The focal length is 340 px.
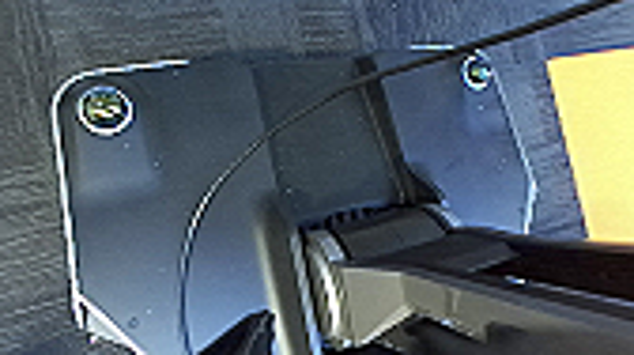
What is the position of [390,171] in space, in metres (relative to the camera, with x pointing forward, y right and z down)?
(0.507, 0.117, -0.023)

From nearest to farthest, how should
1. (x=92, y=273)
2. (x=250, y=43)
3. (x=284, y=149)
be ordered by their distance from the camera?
(x=92, y=273) → (x=284, y=149) → (x=250, y=43)

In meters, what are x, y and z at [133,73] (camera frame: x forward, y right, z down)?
(0.394, -0.209, -0.133)

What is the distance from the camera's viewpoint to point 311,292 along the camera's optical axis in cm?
36.8

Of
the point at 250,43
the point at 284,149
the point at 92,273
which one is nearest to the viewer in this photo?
the point at 92,273

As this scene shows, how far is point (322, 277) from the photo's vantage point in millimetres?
343

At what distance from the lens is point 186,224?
0.38 meters

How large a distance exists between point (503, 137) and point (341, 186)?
298 mm

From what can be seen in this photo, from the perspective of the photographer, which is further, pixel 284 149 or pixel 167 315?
pixel 284 149

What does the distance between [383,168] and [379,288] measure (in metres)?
0.26

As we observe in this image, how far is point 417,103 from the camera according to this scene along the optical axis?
51.8cm

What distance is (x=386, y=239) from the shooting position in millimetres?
362

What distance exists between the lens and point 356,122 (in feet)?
1.69

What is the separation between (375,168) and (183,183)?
269 mm

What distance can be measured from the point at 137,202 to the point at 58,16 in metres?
0.46

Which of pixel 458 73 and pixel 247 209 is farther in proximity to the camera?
pixel 458 73

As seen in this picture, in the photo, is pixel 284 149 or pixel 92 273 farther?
pixel 284 149

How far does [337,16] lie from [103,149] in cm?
61.0

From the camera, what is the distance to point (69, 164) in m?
0.35

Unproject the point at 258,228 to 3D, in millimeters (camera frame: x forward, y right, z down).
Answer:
(402, -64, 49)

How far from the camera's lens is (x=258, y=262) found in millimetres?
393

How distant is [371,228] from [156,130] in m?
0.27

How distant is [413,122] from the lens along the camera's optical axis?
20.06 inches
